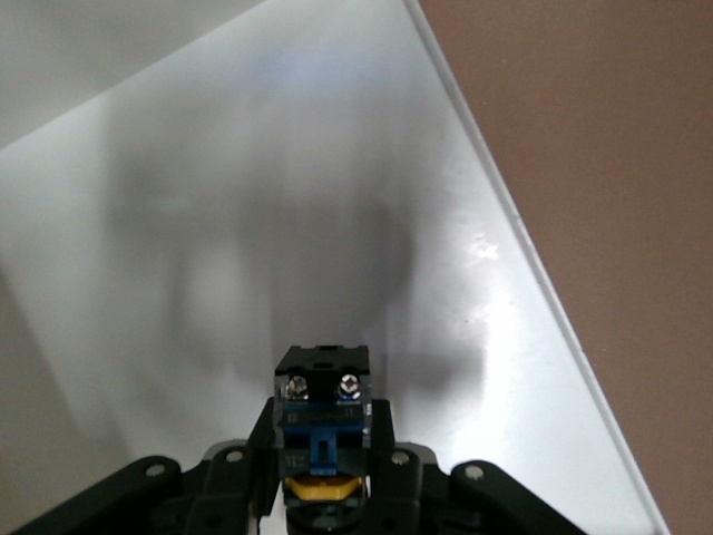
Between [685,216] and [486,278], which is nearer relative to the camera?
[486,278]

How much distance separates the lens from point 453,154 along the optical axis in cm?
15.5

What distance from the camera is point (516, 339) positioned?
0.157 metres

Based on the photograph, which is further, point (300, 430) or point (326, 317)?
point (326, 317)

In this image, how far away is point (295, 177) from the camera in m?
0.163

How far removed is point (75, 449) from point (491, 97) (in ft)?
1.006

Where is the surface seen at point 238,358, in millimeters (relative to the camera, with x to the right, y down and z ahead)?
(-47, 35, 168)

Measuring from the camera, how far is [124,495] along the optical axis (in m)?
0.101

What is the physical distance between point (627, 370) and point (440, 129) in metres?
0.238

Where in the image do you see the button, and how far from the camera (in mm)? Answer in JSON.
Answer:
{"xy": [321, 385], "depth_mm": 130}

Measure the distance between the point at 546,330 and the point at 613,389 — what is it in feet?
0.608

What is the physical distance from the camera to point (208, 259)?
0.550ft

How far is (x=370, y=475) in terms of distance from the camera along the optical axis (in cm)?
12.7

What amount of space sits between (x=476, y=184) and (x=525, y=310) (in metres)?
0.049

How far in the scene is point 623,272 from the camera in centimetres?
28.9

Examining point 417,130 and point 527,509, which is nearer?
point 527,509

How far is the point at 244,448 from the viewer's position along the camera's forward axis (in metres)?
0.122

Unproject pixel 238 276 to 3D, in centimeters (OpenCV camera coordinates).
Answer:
(-4.7, 0.3, 16.7)
